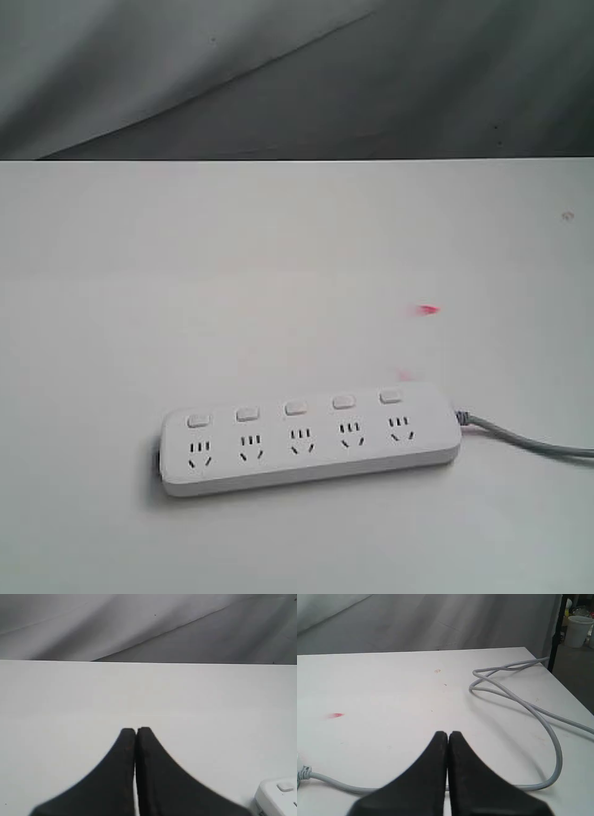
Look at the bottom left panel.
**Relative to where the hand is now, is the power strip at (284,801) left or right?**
Right

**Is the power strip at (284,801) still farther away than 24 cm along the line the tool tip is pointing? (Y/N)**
N

